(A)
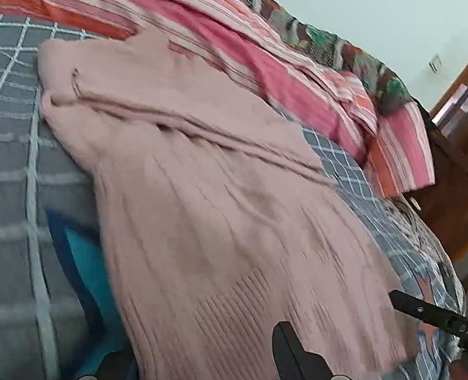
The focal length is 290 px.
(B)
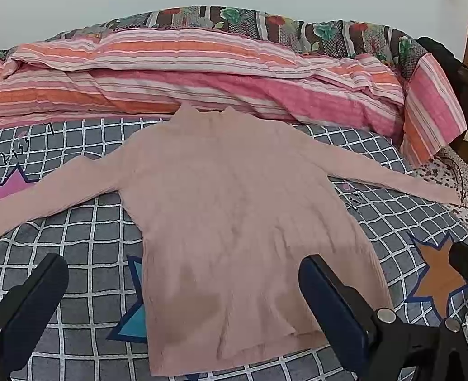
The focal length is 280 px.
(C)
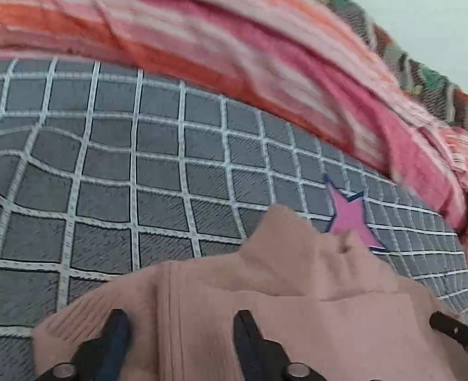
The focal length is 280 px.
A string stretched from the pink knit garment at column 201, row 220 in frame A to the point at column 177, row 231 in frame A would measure 2cm.
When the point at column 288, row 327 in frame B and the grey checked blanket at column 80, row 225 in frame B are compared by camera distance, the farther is the grey checked blanket at column 80, row 225 in frame B.
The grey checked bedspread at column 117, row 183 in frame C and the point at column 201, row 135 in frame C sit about 10cm from each other.
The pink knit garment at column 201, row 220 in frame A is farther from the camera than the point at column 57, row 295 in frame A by 8cm.
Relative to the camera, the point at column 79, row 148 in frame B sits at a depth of 50cm.
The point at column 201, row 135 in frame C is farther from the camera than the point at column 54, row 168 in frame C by 9cm.
